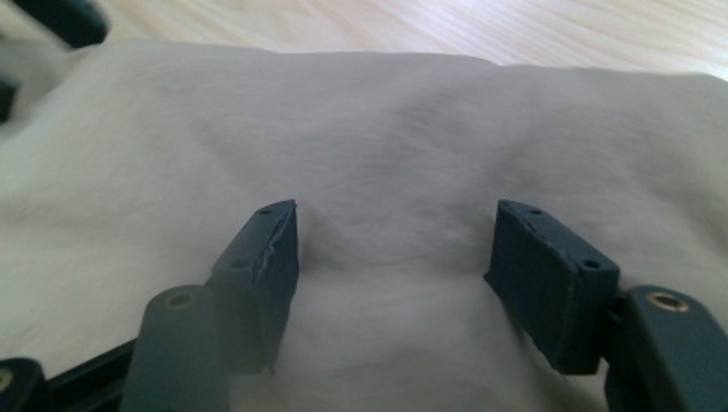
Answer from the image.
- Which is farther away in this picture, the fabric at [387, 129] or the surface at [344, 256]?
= fabric at [387, 129]
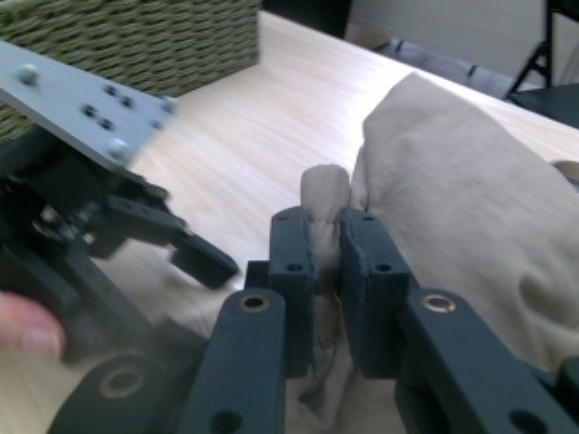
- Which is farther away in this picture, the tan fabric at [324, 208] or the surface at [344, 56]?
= surface at [344, 56]
